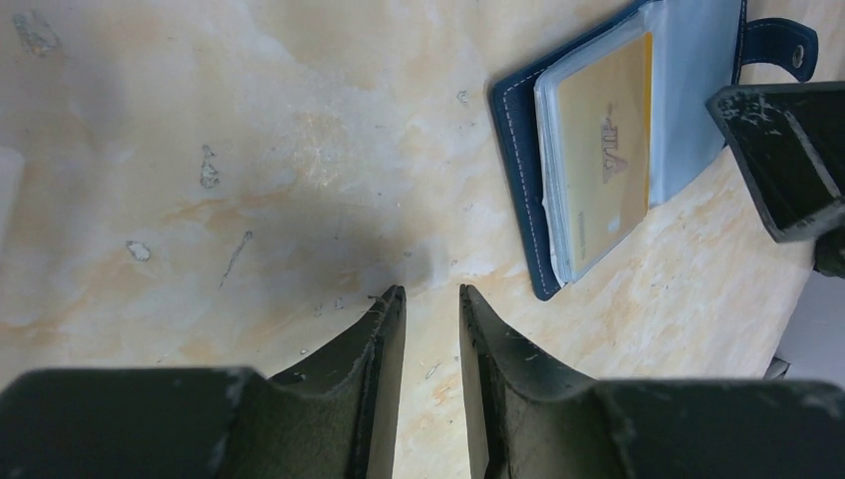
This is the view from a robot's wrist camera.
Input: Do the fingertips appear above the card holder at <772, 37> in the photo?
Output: no
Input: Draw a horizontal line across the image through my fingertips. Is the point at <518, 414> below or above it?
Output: below
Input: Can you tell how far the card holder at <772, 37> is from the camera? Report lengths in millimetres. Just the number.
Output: 206
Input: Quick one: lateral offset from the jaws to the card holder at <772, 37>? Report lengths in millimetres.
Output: 166 right
